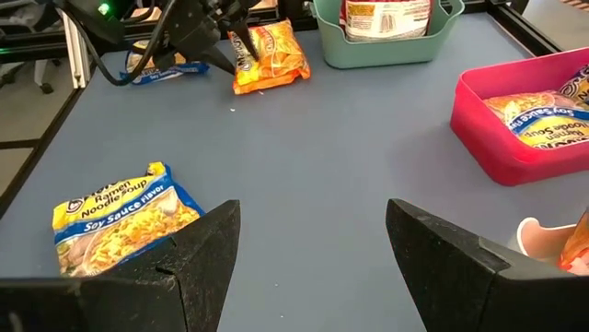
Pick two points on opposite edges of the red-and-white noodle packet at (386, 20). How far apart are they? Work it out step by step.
True size ≈ 12.3 cm
Endpoints: (340, 20), (429, 20)
Size in pixels = 429 - 340 = 89 px
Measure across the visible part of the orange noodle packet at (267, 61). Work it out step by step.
True size ≈ 9.1 cm
Endpoints: (260, 27), (273, 85)
Size in pixels = √((273 - 260)² + (85 - 27)²) = 59 px
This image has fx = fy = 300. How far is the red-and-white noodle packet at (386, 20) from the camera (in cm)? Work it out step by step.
Depth = focal length · true size / size in pixels = 300 · 12.3 / 89 = 41.5 cm
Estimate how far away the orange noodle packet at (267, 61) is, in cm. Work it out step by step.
Depth = focal length · true size / size in pixels = 300 · 9.1 / 59 = 46.3 cm
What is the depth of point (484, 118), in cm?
31.1
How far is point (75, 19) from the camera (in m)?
0.310
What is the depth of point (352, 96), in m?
0.431
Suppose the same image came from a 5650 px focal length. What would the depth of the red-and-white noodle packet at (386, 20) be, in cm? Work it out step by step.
Depth = focal length · true size / size in pixels = 5650 · 12.3 / 89 = 780.8 cm
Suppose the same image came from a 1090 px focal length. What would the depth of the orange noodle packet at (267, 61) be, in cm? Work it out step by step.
Depth = focal length · true size / size in pixels = 1090 · 9.1 / 59 = 168.1 cm
